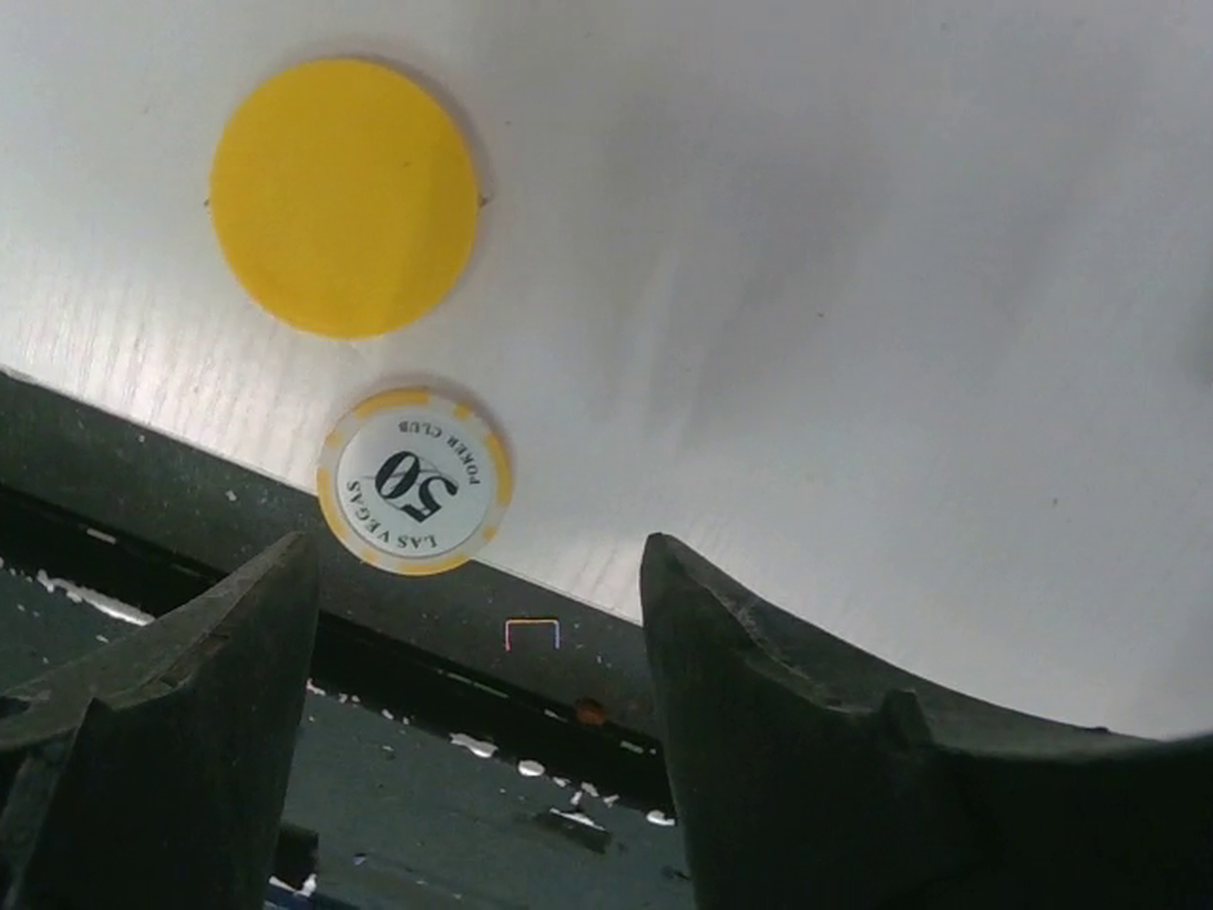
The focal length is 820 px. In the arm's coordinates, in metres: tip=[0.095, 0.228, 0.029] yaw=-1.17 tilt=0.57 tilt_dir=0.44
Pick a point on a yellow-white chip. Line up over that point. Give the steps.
Yellow-white chip: at (417, 484)
Where the gripper would land: (483, 500)
Gap right in the image ≈ -0.014 m
Gap up in the image ≈ 0.004 m
Image right, in the arm's axes = (cos(yaw), sin(yaw)) = (cos(-1.17), sin(-1.17)) = (0.390, -0.921)
Image up, in the arm's axes = (-sin(yaw), cos(yaw)) = (0.921, 0.390)
Move = gap right × image right + gap up × image up = -0.014 × (0.390, -0.921) + 0.004 × (0.921, 0.390) = (-0.002, 0.014) m
New position = tip + move = (0.095, 0.228) + (-0.002, 0.014) = (0.093, 0.242) m
Distance to move = √((-0.002)² + 0.014²) = 0.014 m
Lined up already (within 0.02 m)? 0.014 < 0.02, so yes
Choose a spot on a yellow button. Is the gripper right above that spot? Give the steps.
Yellow button: at (343, 207)
Where the gripper would land: (483, 500)
Gap right in the image ≈ -0.026 m
Gap up in the image ≈ 0.059 m
Image right, in the arm's axes = (cos(yaw), sin(yaw)) = (cos(-1.17), sin(-1.17)) = (0.390, -0.921)
Image up, in the arm's axes = (-sin(yaw), cos(yaw)) = (0.921, 0.390)
Move = gap right × image right + gap up × image up = -0.026 × (0.390, -0.921) + 0.059 × (0.921, 0.390) = (0.044, 0.047) m
New position = tip + move = (0.095, 0.228) + (0.044, 0.047) = (0.139, 0.275) m
Distance to move = √(0.044² + 0.047²) = 0.064 m
Lined up (within 0.02 m)? 0.064 ≥ 0.02, so no
